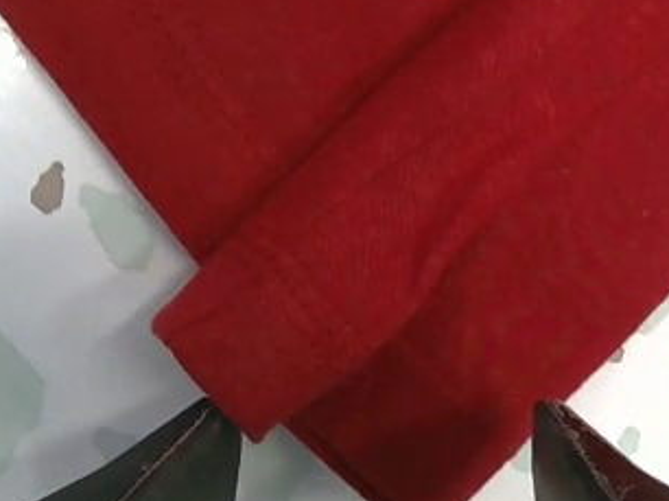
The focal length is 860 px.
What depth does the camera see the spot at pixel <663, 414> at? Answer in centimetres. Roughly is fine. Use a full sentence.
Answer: The spot at pixel <663, 414> lies at roughly 19 cm from the camera.
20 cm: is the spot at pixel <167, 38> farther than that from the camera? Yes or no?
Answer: No.
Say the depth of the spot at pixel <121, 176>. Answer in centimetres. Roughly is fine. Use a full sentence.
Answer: The estimated depth of the spot at pixel <121, 176> from the camera is 15 cm.
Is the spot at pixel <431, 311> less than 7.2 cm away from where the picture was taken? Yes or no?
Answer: No.
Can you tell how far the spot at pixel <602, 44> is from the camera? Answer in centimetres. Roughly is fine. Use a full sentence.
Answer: The spot at pixel <602, 44> has a depth from the camera of 16 cm.
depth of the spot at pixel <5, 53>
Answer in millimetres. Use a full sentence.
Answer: The spot at pixel <5, 53> has a depth from the camera of 146 mm.
